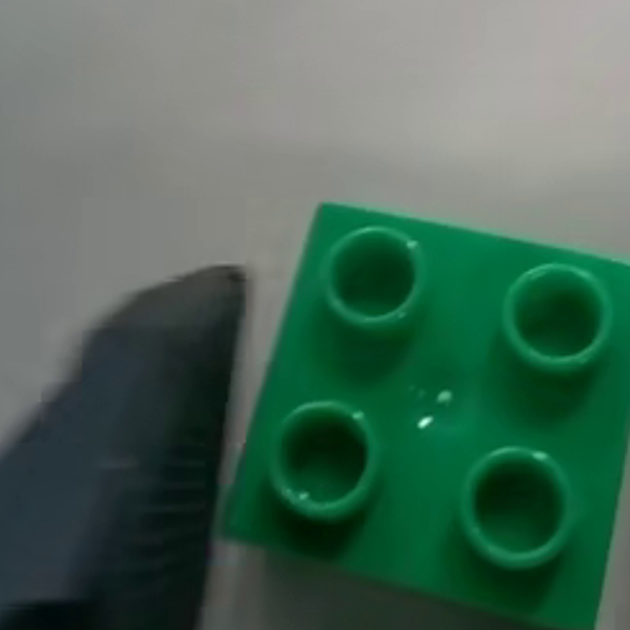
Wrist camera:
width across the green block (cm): 3.3
